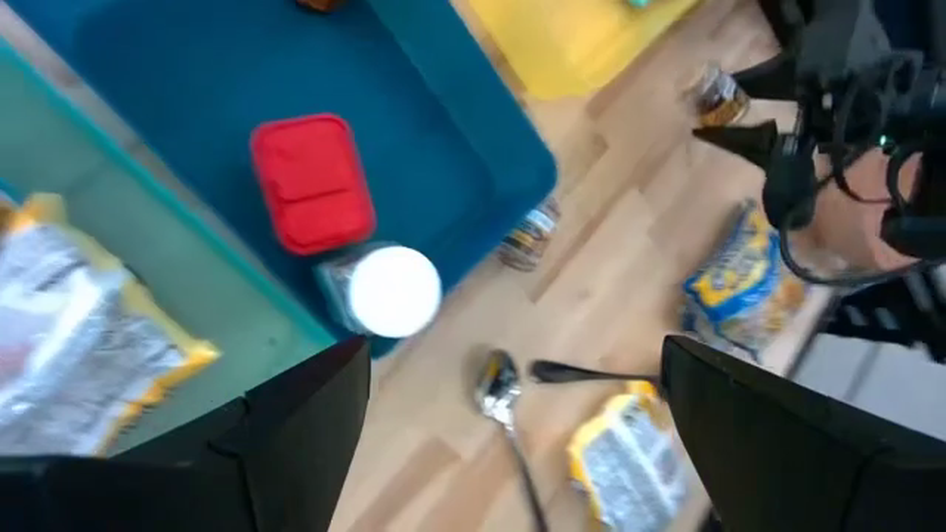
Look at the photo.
is the red box at (x=311, y=175) less than 30 mm across
Yes or no?
no
Give the horizontal direction the blue tray at (x=204, y=67) has to move in to be centred in the image.
right
Going from the blue tray at (x=204, y=67) to the red box at (x=311, y=175), what are the camera-frame left/right, up/down and forward/back distances?
right by 83 mm, down by 76 mm and back by 50 mm
